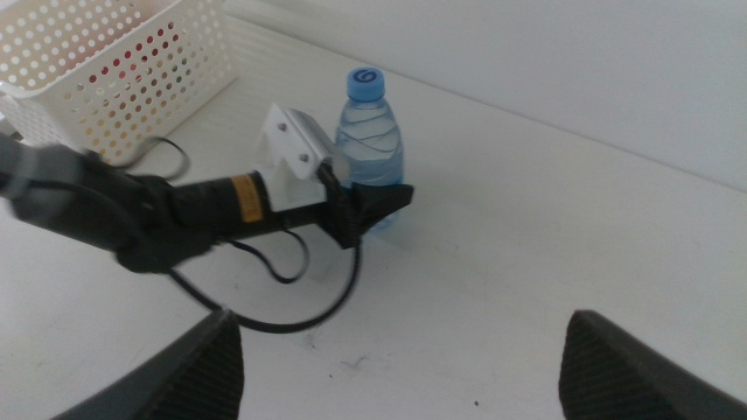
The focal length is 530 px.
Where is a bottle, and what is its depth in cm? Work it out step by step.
Location: (367, 138)
Edge pixels: (356, 68), (375, 185)
Size in the image = sqrt((375 - 356)^2 + (185 - 68)^2) = 119 px
True size: about 10.4 cm
Depth = focal length * true size / size in the image = 530 * 10.4 / 119 = 46.3 cm
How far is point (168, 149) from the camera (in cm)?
65.5
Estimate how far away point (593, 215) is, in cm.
55.3
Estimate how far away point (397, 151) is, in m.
0.461
